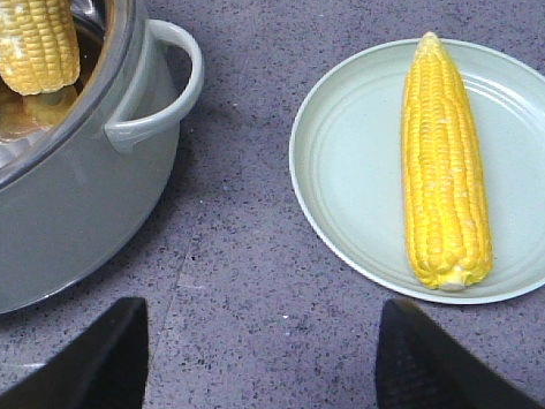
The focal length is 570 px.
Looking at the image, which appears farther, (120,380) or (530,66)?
(530,66)

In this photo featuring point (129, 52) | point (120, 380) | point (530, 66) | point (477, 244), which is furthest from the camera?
point (530, 66)

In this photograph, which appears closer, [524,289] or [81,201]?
[81,201]

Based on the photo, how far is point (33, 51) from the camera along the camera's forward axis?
332mm

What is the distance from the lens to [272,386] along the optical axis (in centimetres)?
33.6

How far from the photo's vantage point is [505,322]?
1.145 ft

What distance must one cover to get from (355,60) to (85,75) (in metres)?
0.19

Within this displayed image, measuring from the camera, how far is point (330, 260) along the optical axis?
37.0 cm

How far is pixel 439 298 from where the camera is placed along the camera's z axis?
327 mm

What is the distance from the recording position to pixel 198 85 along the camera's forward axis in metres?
0.28

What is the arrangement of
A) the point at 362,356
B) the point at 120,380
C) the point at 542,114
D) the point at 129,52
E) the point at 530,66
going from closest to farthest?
the point at 120,380 → the point at 129,52 → the point at 362,356 → the point at 542,114 → the point at 530,66

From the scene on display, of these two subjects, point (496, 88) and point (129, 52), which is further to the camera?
point (496, 88)

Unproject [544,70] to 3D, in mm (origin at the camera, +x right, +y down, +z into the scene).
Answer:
(205, -101, 434)

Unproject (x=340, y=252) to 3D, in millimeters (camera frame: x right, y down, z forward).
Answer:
(41, 29, 342)

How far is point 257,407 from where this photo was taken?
331 millimetres

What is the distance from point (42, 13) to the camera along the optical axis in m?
0.32

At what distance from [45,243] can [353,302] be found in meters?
0.18

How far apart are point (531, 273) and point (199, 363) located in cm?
20.3

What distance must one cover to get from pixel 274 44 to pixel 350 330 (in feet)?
0.78

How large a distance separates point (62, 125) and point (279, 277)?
167 mm

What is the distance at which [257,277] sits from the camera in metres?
0.37

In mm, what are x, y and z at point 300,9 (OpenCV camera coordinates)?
(23, -163, 475)

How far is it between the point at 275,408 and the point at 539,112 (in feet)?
0.86
